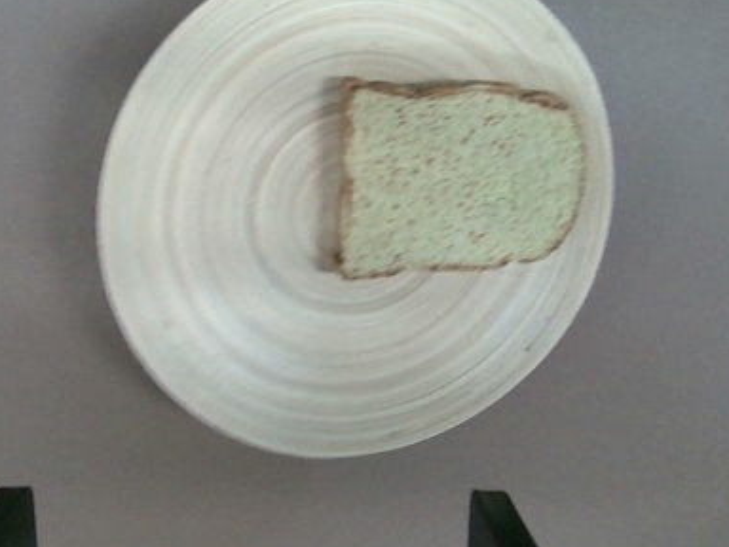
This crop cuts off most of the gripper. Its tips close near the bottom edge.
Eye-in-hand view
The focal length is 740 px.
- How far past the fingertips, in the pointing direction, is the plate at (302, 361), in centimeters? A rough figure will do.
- The plate at (302, 361): 30 centimeters.
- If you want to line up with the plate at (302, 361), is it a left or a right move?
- Hmm, right.
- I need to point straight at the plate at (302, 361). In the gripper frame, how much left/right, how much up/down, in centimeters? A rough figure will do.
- The gripper should go 1 centimeter to the right and 3 centimeters down.
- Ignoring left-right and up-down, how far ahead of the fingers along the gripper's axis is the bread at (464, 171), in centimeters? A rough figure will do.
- Close to 27 centimeters.
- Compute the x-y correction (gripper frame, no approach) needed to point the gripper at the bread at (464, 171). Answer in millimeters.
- The alignment correction needed for the bread at (464, 171) in the end effector's frame is 106 millimeters to the right and 87 millimeters up.
